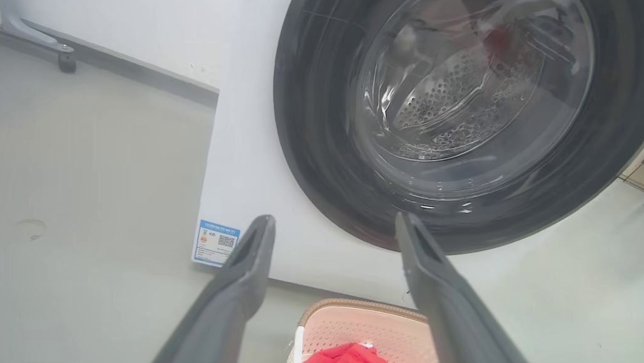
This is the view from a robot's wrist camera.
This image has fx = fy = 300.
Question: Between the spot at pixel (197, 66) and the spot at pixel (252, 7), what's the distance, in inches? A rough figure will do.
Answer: 33 in

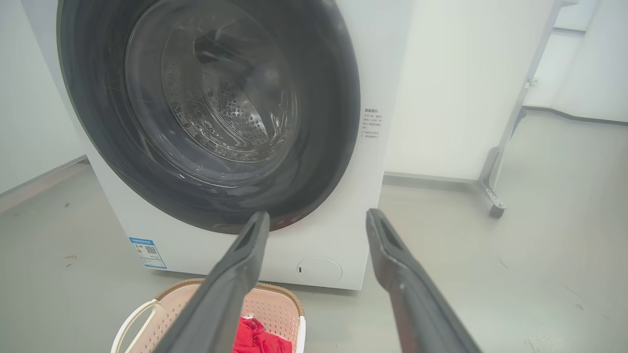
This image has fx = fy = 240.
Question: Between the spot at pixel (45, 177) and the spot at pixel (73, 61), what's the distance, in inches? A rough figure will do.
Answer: 42 in

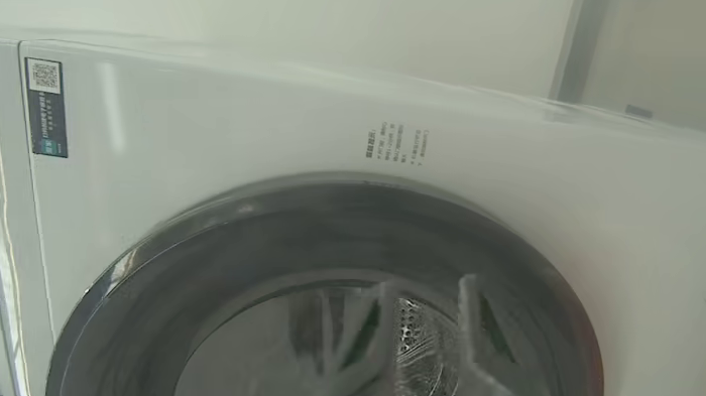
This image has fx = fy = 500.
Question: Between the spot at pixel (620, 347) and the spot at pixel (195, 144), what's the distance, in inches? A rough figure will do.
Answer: 16 in

